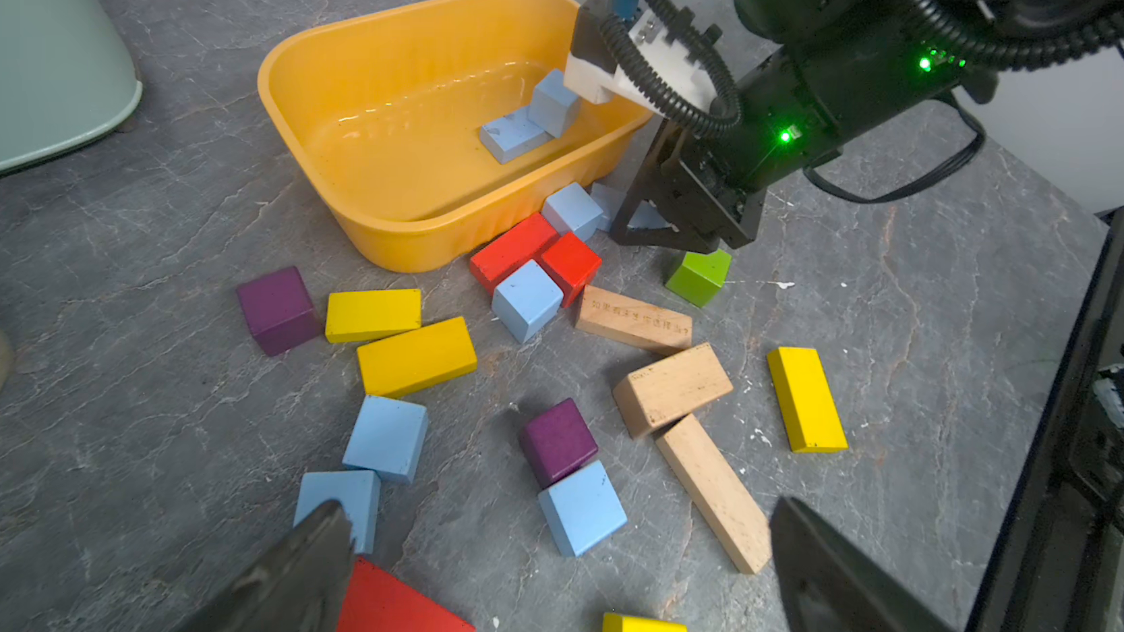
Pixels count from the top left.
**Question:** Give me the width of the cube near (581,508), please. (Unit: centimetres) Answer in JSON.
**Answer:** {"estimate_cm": 3.5}

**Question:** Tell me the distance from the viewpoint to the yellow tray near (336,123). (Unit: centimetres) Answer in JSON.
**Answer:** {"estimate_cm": 32.8}

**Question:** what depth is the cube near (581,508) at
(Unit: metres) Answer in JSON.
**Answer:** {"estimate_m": 0.214}

